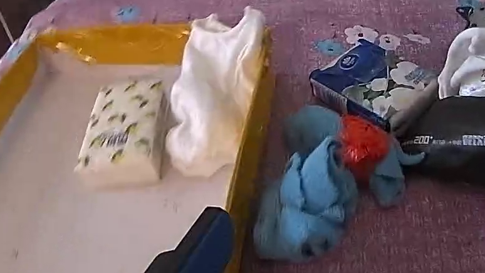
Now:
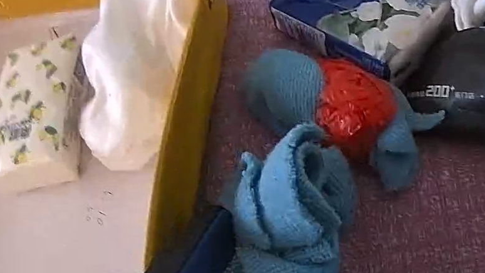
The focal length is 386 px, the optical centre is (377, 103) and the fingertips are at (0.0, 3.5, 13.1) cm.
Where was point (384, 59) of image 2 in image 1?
[386, 117]
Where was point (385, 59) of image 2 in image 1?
[386, 117]
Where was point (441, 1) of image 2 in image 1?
[431, 79]
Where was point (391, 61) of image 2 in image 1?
[391, 119]
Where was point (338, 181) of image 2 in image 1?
[344, 185]
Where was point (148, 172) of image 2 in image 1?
[216, 178]
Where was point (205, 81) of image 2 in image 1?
[262, 122]
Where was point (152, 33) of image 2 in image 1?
[224, 86]
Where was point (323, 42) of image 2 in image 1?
[345, 104]
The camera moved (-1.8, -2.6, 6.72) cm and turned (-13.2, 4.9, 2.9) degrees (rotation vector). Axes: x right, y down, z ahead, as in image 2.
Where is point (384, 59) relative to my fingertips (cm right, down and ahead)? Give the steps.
Match in image 1: (386, 117)
Lens distortion: small
With the camera's turn undone = (386, 117) rotated by (13.2, -4.9, -2.9) degrees = (351, 27)
Parallax in x = 351 − 384 = -33 px
Pixels from centre = 351 − 377 = -26 px
Depth = (focal length × move right − pixels from centre × move ahead) / parallax = (386 × (-1.8) − (-26) × 6.72) / (-33) = (-694.8 − (-174.72)) / (-33) = -520.08 / (-33) = 15.8 cm
Right of the camera = (x − centre x) × depth / focal length = (384 − 377) × 15.8 / 386 = 0.3 cm
Down from the camera = (y − centre y) × depth / focal length = (59 − 103) × 15.8 / 386 = -1.8 cm
Offset = (right, down, depth) − fingertips = (0.3, -1.8, 15.8) − (0.0, 3.5, 13.1) = (0.3, -5.3, 2.7) cm
Between the fingers? no
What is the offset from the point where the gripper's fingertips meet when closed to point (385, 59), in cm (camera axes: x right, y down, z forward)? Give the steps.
Match in image 1: (386, 117)
Lens distortion: small
With the camera's turn undone = (386, 117) rotated by (13.2, -4.9, -2.9) degrees = (351, 27)
Parallax in x = 351 − 385 = -34 px
Pixels from centre = 351 − 377 = -26 px
Depth = (focal length × move right − pixels from centre × move ahead) / parallax = (386 × (-1.8) − (-26) × 6.72) / (-34) = (-694.8 − (-174.72)) / (-34) = -520.08 / (-34) = 15.3 cm
Right of the camera = (x − centre x) × depth / focal length = (385 − 377) × 15.3 / 386 = 0.3 cm
Down from the camera = (y − centre y) × depth / focal length = (59 − 103) × 15.3 / 386 = -1.7 cm
Offset = (right, down, depth) − fingertips = (0.3, -1.7, 15.3) − (0.0, 3.5, 13.1) = (0.3, -5.2, 2.2) cm
Between the fingers? no
